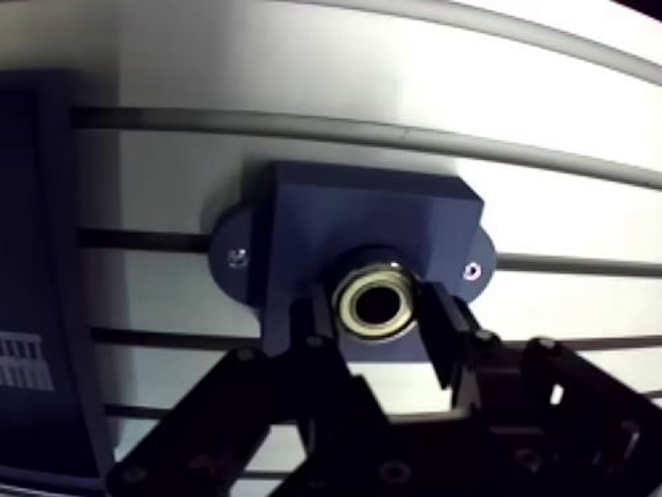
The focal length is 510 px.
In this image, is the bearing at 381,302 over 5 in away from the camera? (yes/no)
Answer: Yes.
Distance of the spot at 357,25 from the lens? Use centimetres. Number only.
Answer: 16.4
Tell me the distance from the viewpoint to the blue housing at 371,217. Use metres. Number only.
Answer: 0.175
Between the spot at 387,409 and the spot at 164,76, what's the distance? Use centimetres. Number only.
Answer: 19.4
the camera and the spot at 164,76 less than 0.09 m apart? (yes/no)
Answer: No.
